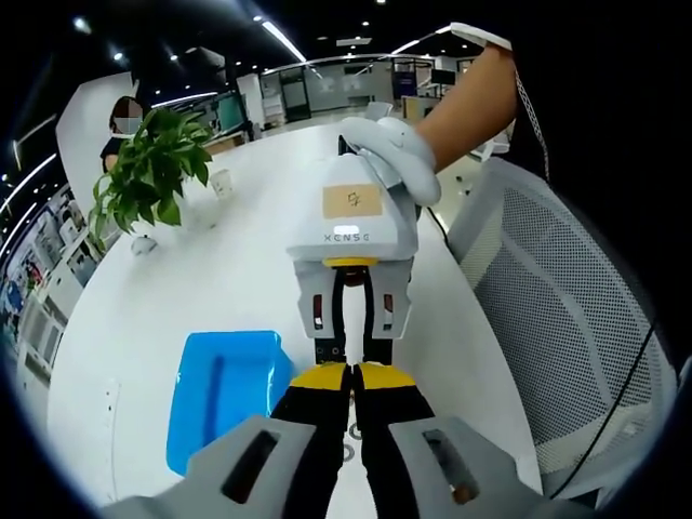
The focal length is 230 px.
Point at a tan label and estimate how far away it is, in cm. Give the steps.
Location: (349, 200)
Edges: (323, 203), (379, 198)
Size in pixels = √((379 - 323)² + (203 - 198)²) = 56 px
Physical size ≈ 2.4 cm
Distance from the camera = focal length · physical size / size in pixels = 230 · 2.4 / 56 = 9.9 cm
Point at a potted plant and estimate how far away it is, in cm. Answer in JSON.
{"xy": [169, 162], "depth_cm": 34.8}
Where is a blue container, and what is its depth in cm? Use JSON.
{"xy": [234, 373], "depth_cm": 22.2}
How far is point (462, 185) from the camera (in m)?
2.00
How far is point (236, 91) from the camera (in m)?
1.15
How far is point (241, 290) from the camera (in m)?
0.33
